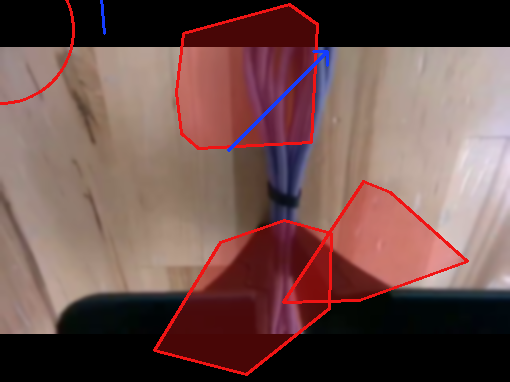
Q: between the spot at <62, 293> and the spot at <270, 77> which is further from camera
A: The spot at <62, 293>
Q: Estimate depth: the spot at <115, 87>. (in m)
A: 0.082 m
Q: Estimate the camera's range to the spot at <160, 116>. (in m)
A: 0.086 m
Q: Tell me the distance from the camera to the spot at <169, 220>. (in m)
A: 0.100 m
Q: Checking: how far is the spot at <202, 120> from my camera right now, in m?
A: 0.087 m
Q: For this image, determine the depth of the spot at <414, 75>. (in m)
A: 0.086 m
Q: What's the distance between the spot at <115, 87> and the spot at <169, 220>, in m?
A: 0.049 m
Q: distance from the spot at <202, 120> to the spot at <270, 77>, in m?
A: 0.026 m
